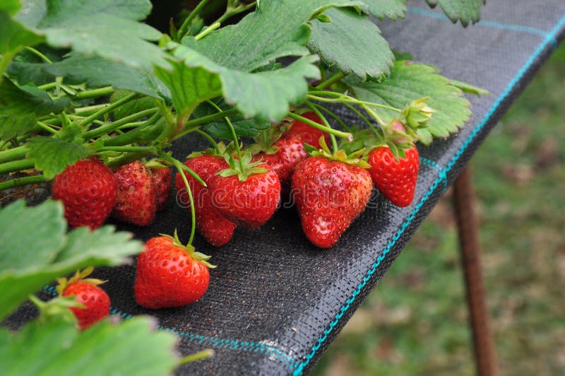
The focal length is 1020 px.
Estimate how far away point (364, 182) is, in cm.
45.9
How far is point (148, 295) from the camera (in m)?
0.420
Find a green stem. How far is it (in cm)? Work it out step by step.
Pixel: (190, 198)
Opposite edges: (176, 160), (191, 244)
Size in the image = sqrt((191 - 176)^2 + (244 - 160)^2) = 85 px
Actual size: about 3.6 cm
Depth = focal length * actual size / size in the image = 1020 * 3.6 / 85 = 43.2 cm
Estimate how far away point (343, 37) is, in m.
0.463
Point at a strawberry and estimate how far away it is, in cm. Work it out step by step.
Pixel: (330, 194)
Opposite edges: (318, 245), (340, 152)
Size in the image = sqrt((340 - 318)^2 + (245 - 152)^2) = 96 px
Actual size: about 4.3 cm
Depth = focal length * actual size / size in the image = 1020 * 4.3 / 96 = 45.7 cm
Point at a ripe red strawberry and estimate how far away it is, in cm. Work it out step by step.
Pixel: (203, 199)
Opposite edges: (194, 157), (217, 246)
Size in the image = sqrt((217 - 194)^2 + (246 - 157)^2) = 92 px
Actual size: about 4.1 cm
Depth = focal length * actual size / size in the image = 1020 * 4.1 / 92 = 45.5 cm
